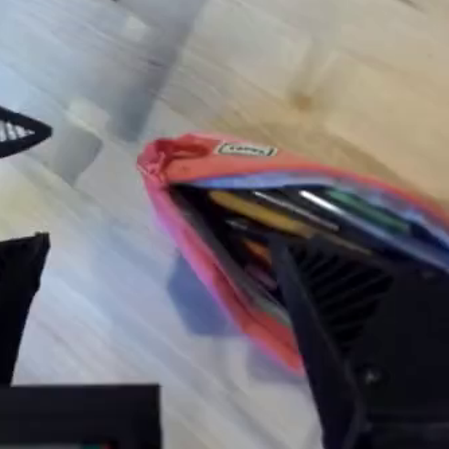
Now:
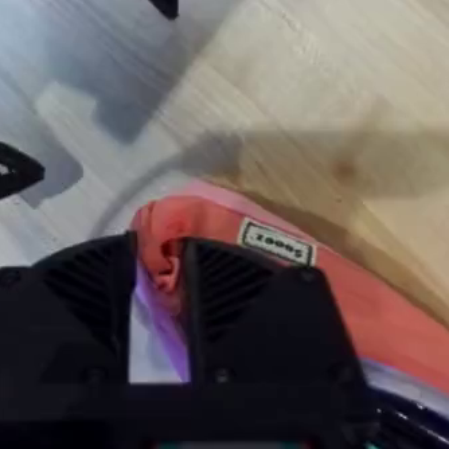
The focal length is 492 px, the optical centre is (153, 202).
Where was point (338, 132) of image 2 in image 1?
[289, 72]
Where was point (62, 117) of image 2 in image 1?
[91, 111]
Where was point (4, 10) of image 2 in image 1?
[44, 47]
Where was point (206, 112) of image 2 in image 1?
[190, 82]
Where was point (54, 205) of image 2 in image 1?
[92, 175]
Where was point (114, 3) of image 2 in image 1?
[115, 23]
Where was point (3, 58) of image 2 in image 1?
[47, 80]
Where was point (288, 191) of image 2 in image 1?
[261, 125]
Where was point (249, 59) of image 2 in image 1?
[214, 37]
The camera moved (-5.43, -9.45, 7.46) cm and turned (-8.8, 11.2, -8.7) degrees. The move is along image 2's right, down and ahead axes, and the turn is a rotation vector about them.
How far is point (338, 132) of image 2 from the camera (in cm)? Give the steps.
Match in image 1: (289, 72)
Lens distortion: small
With the camera's turn undone = (289, 72) rotated by (8.8, -11.2, 8.7) degrees = (218, 10)
Disparity in y = 10 - 132 = -122 px
Pixels from centre = 10 - 202 = -192 px
Depth = (focal length * move down - pixels from centre * move ahead) / disparity = (492 * (-9.45) - (-192) * 7.46) / (-122) = (-4649.4 - (-1432.32)) / (-122) = -3217.08 / (-122) = 26.4 cm
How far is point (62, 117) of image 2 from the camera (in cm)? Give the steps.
Match in image 1: (91, 111)
Lens distortion: small
With the camera's turn undone = (91, 111) rotated by (8.8, -11.2, 8.7) degrees = (7, 7)
Disparity in y = 7 - 117 = -110 px
Pixels from centre = 7 - 202 = -195 px
Depth = (focal length * move down - pixels from centre * move ahead) / disparity = (492 * (-9.45) - (-195) * 7.46) / (-110) = (-4649.4 - (-1454.7)) / (-110) = -3194.7 / (-110) = 29.0 cm
